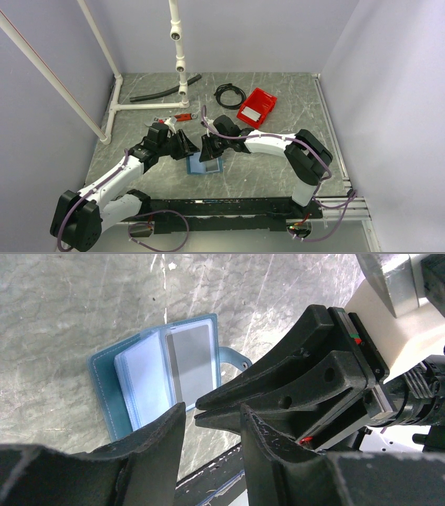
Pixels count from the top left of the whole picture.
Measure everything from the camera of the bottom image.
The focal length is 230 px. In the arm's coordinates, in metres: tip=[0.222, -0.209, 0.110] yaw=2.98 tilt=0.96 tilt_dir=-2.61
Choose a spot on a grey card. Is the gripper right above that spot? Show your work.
Grey card: pixel (191, 362)
Spot straight below the gripper: (154, 382)
Offset right in the picture ≈ 0.056 m
Offset up in the picture ≈ 0.005 m
Picture right, in the arm's axes = (cos(yaw), sin(yaw)) = (cos(2.98), sin(2.98)) = (-0.987, 0.161)
Picture up, in the arm's axes = (-sin(yaw), cos(yaw)) = (-0.161, -0.987)
Move = offset right * picture right + offset up * picture up = 0.056 * (-0.987, 0.161) + 0.005 * (-0.161, -0.987) = (-0.056, 0.004) m
New position = tip + move = (0.222, -0.209) + (-0.056, 0.004) = (0.166, -0.205) m
Distance to move = sqrt((-0.056)^2 + 0.004^2) = 0.056 m
Lined up (within 0.02 m)? 0.056 >= 0.02, so no
